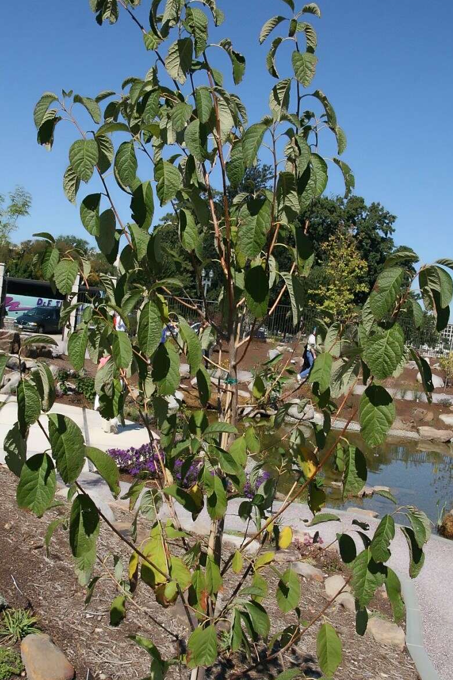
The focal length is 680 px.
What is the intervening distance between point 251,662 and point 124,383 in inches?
97.7

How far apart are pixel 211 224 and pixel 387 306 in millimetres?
992

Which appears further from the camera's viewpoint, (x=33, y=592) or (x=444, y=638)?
(x=444, y=638)

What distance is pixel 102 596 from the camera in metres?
4.32

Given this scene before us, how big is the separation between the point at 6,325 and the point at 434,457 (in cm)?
1530

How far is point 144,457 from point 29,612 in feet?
14.4

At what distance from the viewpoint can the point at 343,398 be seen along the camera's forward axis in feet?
6.65

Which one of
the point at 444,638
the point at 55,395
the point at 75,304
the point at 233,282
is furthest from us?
the point at 444,638

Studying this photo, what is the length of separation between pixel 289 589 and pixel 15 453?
965mm

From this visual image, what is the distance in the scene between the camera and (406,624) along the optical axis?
16.9 ft

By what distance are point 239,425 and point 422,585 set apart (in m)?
4.74

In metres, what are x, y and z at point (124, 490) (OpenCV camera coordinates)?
(-1.21, 1.78, 7.95)

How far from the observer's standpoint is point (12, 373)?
14002 mm

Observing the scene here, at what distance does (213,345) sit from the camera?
2562mm

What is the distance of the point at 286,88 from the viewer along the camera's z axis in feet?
6.14

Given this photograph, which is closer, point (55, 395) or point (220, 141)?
point (55, 395)

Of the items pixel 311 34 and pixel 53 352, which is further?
pixel 53 352

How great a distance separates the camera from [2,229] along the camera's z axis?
93.5 feet

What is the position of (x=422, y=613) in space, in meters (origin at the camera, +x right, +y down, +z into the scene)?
(1.66, 2.31, 5.65)

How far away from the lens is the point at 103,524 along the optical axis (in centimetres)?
593

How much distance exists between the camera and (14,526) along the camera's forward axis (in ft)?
16.9

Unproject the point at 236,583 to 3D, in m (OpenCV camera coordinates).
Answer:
(0.07, 1.70, 4.67)

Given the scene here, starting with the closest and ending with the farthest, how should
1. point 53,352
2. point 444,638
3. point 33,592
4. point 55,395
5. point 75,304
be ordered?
point 55,395 → point 75,304 → point 33,592 → point 444,638 → point 53,352
